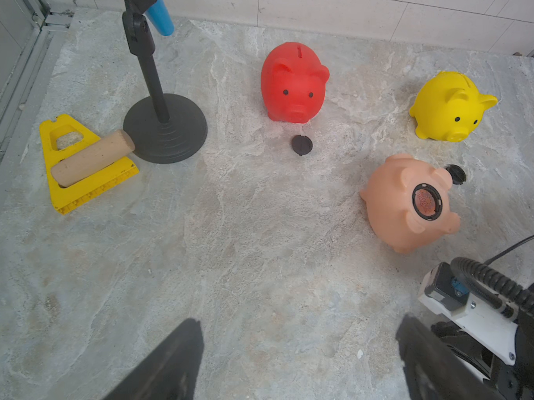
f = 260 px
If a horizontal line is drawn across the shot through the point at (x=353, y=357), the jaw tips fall above it.
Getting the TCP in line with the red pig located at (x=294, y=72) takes 1 centimetre left and 5 centimetres up.
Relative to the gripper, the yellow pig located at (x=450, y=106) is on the right.
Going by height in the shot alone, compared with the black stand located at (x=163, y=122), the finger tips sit lower.
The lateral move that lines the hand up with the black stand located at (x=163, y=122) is 19 centimetres left.
